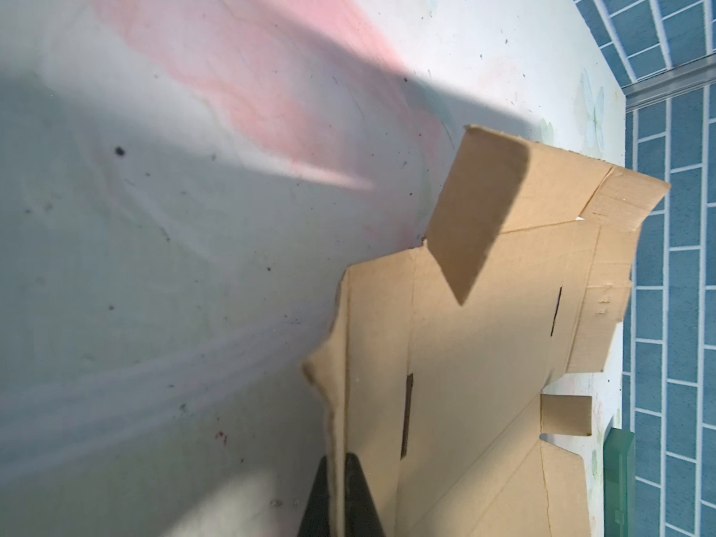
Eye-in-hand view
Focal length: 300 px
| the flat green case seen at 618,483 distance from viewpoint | 452 mm |
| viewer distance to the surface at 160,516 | 79 mm |
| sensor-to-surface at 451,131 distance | 193 mm |
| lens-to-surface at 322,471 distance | 80 mm |
